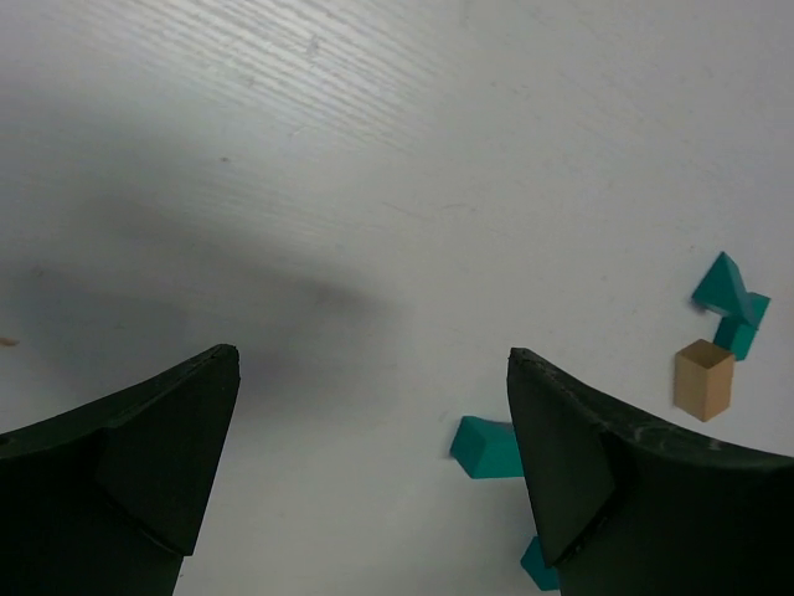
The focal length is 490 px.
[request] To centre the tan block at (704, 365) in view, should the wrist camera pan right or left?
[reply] Right
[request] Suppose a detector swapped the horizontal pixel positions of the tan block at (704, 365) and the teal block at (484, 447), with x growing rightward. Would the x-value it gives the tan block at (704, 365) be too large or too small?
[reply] Too small
